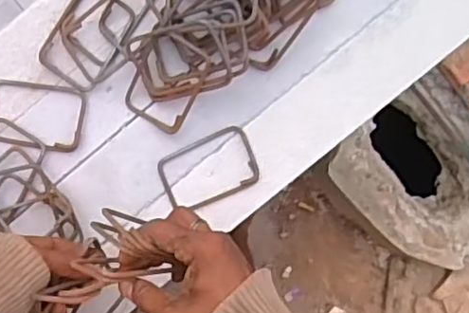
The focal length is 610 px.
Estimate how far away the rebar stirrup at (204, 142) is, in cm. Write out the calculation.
Edge pixels: (163, 189), (253, 150)
True size: about 9.9 cm
Apparent size = sqrt((253 - 163)^2 + (189 - 150)^2) = 98 px
Distance from the camera = focal length * true size / apparent size = 610 * 9.9 / 98 = 61.6 cm
